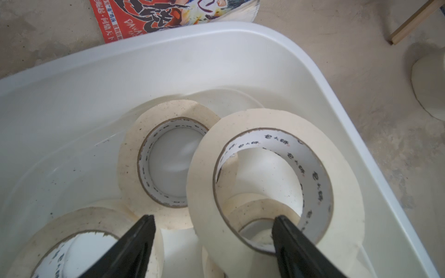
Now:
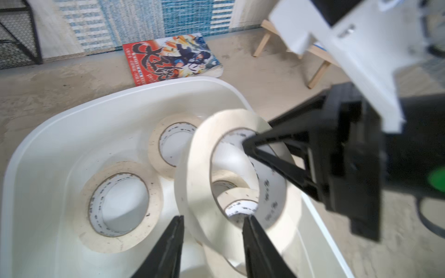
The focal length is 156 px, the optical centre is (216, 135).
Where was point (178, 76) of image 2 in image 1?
[180, 22]
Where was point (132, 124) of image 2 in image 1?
[105, 120]
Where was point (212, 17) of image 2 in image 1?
out of view
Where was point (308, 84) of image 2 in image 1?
[391, 37]
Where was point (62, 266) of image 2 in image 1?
out of view
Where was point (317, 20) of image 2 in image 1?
moved
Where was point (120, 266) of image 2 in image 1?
out of view
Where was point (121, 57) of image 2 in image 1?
out of view
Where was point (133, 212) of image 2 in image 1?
hidden
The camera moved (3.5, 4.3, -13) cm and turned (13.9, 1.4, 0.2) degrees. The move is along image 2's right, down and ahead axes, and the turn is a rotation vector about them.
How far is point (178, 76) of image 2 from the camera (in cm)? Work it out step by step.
Same point in image 1: (180, 22)
Lens distortion: small, but non-square pixels can throw off triangulation
Depth by eye ≈ 34.6 cm
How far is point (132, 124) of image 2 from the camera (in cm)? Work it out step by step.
Same point in image 1: (105, 120)
Lens distortion: small
Corrected for the turn = (105, 120) rotated by (-13.9, -1.4, -0.2) degrees = (98, 159)
Disparity in y = 159 - 124 = 35 px
Pixels from centre = 159 - 135 = 24 px
Depth = (focal length × move down - pixels from centre × move ahead) / disparity = (156 × 4.3 - 24 × (-13)) / 35 = (670.8 - (-312)) / 35 = 982.8 / 35 = 28.1 cm
